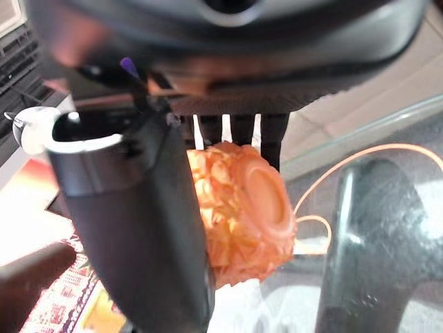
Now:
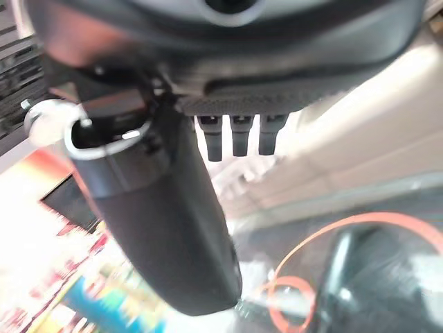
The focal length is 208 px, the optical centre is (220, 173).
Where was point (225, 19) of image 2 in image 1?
on the gripper
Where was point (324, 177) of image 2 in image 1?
[320, 129]
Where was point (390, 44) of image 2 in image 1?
on the gripper
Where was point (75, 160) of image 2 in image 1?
moved
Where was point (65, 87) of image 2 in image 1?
on the gripper
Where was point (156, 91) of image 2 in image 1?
on the gripper
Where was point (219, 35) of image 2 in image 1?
on the gripper
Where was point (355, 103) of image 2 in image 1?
hidden
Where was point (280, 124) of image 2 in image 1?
on the gripper
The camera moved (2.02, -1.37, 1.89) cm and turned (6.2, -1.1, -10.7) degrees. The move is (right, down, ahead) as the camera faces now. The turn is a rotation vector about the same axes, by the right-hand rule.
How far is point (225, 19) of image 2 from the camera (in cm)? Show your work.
Match in image 1: it moves with the camera, so can't triangulate
Estimated depth ≈ 4.2 cm
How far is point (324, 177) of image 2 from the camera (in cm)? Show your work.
Match in image 1: (320, 129)
Lens distortion: small
Corrected for the turn = (320, 129) rotated by (-6.2, 1.1, 10.7) degrees = (328, 171)
Disparity in y = 171 - 177 = -6 px, too small to triangulate
Estimated depth ≈ 56.9 cm
